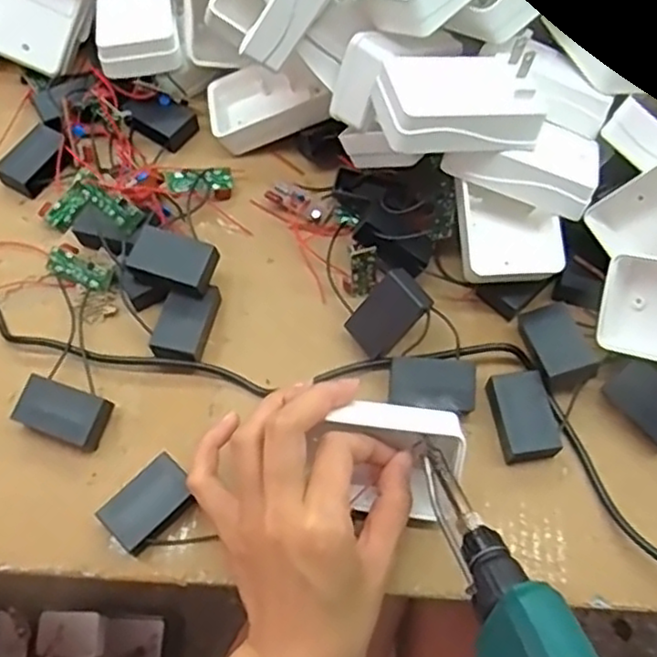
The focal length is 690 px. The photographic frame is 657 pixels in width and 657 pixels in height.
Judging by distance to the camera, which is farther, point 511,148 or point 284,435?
point 511,148

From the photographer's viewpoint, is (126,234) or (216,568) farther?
(126,234)

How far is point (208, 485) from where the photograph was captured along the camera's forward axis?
0.347 metres

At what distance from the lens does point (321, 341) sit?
42.9 cm

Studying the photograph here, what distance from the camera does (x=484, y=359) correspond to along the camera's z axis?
41.6cm

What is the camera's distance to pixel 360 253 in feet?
1.331

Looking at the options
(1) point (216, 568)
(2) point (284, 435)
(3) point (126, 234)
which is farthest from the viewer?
(3) point (126, 234)

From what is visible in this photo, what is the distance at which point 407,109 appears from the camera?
0.366 metres

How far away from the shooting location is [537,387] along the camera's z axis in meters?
0.397

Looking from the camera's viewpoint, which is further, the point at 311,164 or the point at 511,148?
the point at 311,164

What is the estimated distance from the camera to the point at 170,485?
1.231 feet

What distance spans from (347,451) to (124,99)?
0.307 metres

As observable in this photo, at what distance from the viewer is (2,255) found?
1.490 ft

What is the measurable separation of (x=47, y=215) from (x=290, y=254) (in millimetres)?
162

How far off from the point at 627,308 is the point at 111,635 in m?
0.792

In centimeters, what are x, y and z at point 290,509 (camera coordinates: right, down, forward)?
(-1.7, 8.3, 31.9)

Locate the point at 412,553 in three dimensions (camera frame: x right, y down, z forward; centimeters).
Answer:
(4.6, 12.1, 37.4)

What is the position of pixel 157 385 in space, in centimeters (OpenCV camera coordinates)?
(-10.2, 3.4, 41.6)

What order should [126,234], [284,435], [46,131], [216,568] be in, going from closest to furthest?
[284,435] → [216,568] → [126,234] → [46,131]

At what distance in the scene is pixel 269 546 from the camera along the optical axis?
1.052 feet

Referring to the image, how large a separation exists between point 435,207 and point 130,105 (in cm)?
22.7

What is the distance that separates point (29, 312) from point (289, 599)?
0.245 m

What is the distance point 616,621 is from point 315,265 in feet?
2.826
